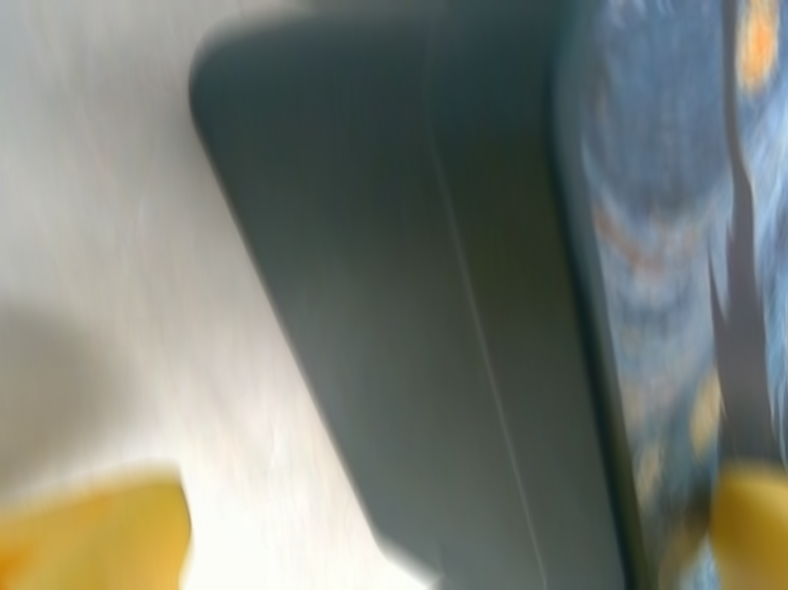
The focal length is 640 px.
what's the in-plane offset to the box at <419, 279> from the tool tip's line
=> Left by 0.4 centimeters, then up by 3.6 centimeters.
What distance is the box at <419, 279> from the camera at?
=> Roughly 7.8 centimeters.
